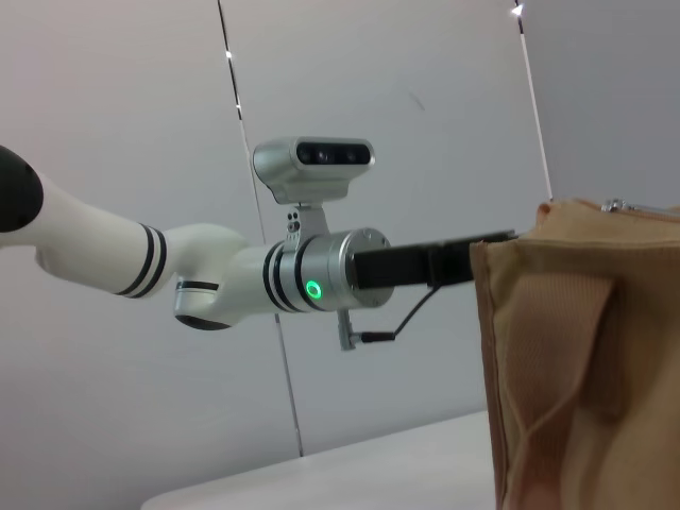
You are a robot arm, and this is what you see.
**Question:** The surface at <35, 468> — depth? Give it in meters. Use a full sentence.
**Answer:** The z-distance from the camera to the surface at <35, 468> is 0.756 meters.

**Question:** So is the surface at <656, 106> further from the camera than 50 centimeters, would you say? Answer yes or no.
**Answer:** yes

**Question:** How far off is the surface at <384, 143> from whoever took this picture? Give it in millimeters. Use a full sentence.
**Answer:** Seen from the camera, the surface at <384, 143> lies at a depth of 871 millimeters.

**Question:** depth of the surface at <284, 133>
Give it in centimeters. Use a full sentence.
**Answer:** Relative to the camera, the surface at <284, 133> sits at a depth of 84.6 centimeters.

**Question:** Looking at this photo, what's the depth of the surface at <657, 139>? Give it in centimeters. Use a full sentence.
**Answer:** Along the camera's viewing axis, the surface at <657, 139> is 71.0 centimeters out.

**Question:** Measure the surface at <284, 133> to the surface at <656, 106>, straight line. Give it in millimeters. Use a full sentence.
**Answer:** The actual distance between the surface at <284, 133> and the surface at <656, 106> is close to 441 millimeters.

